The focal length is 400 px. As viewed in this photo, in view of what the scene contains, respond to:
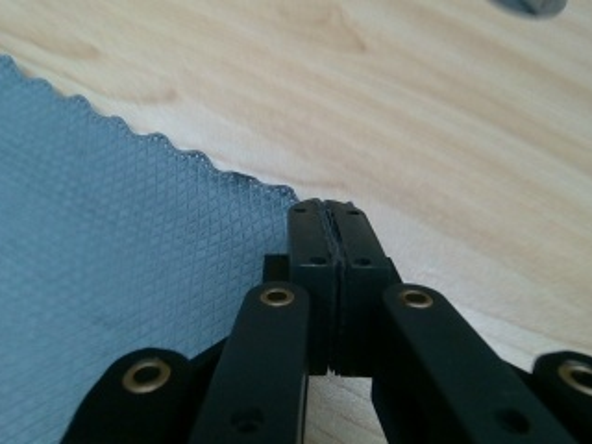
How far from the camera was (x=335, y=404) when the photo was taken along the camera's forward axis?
0.104 metres

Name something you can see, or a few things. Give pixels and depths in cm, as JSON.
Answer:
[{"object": "cloth", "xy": [283, 193], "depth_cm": 12.6}]

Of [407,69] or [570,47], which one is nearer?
[407,69]

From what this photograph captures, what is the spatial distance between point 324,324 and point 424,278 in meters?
0.053

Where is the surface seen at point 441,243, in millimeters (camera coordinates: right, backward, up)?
(46, -129, -7)

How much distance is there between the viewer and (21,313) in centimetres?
10.1

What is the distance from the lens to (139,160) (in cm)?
12.4

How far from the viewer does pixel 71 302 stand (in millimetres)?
104

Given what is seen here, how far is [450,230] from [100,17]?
146 millimetres

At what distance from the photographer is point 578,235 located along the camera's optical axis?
138 mm

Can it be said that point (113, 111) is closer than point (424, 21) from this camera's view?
Yes

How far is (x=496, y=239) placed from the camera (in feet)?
0.435

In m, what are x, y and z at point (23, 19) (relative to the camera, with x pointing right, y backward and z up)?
(-0.097, -0.141, 0.072)

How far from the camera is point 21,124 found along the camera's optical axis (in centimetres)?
12.3

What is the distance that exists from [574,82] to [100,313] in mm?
201

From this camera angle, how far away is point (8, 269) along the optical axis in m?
0.105

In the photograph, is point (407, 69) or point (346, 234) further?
point (407, 69)

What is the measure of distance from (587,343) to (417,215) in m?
0.063
